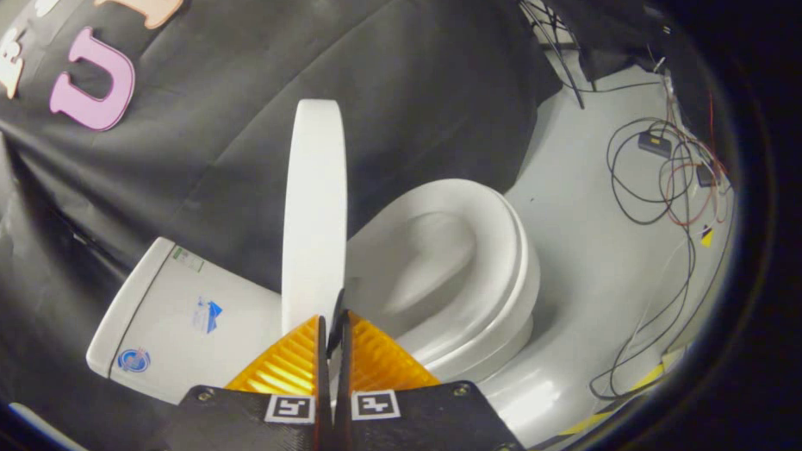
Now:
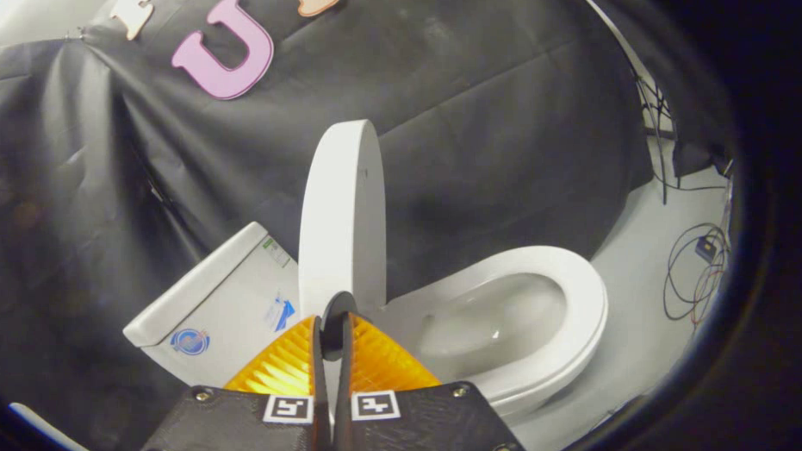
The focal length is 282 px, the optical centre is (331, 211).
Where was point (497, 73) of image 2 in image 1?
[351, 27]
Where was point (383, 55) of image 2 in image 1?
[233, 42]
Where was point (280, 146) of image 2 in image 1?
[170, 157]
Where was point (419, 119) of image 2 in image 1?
[284, 92]
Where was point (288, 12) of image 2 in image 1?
[137, 29]
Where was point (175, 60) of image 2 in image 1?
[53, 106]
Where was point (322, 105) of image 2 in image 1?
[194, 107]
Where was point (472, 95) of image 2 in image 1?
[330, 55]
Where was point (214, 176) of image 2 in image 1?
[122, 203]
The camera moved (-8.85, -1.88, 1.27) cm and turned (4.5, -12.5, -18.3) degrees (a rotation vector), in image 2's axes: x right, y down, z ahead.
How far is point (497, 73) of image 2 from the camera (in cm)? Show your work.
In image 1: (351, 27)
Lens distortion: too large to triangulate
Depth by eye ≈ 50.7 cm
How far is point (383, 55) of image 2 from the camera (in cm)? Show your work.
In image 1: (233, 42)
Lens distortion: too large to triangulate
Depth by eye ≈ 56.9 cm
